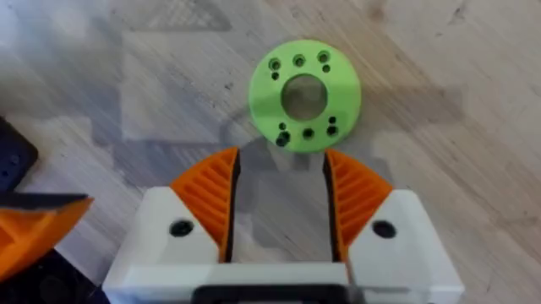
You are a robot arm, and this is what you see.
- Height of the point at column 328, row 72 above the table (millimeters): 17
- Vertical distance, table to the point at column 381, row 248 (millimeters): 164
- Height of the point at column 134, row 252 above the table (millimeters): 172
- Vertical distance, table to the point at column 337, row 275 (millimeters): 181
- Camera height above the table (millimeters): 264
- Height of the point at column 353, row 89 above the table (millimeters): 19
